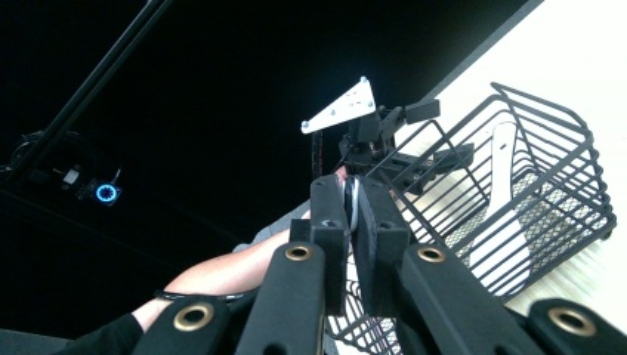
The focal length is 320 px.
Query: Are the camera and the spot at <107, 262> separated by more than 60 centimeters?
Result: Yes
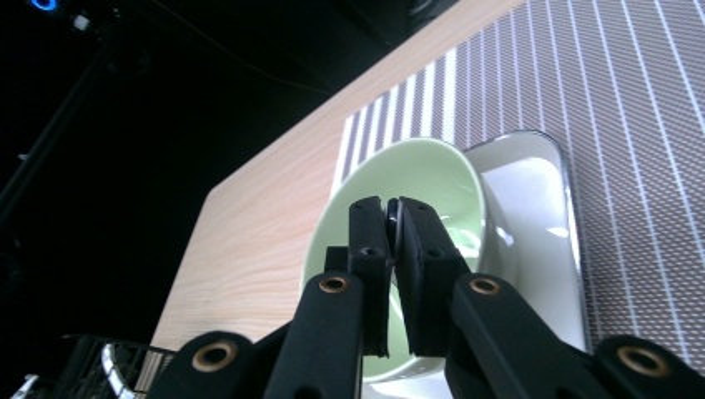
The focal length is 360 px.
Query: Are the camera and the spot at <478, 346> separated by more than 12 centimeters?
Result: No
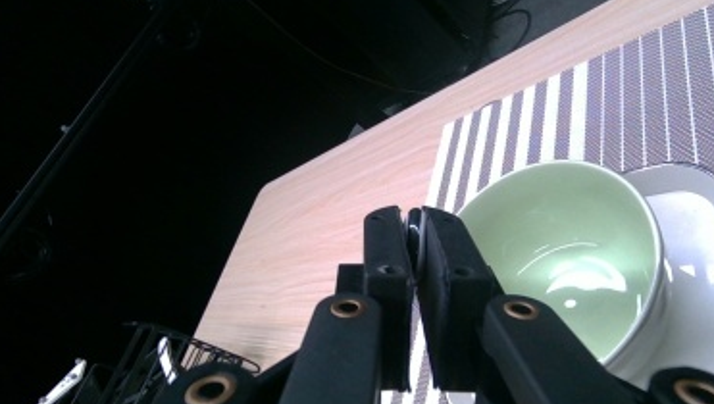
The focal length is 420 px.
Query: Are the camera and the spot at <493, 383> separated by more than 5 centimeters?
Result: Yes
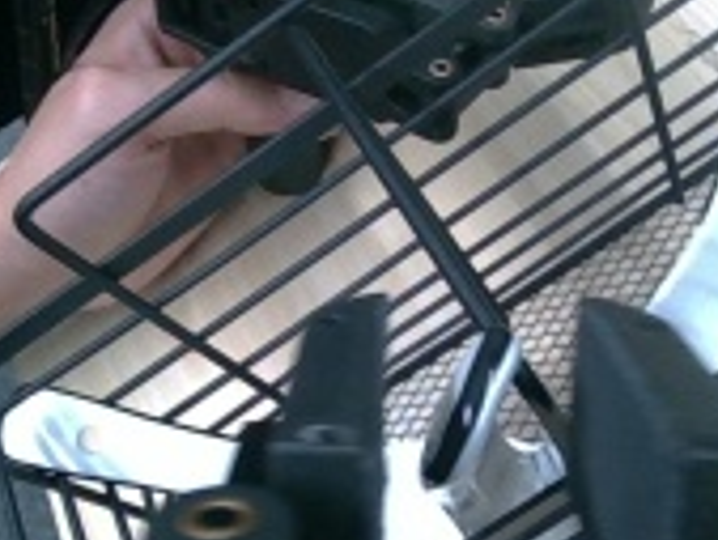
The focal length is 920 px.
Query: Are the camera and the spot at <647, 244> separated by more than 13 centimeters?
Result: Yes
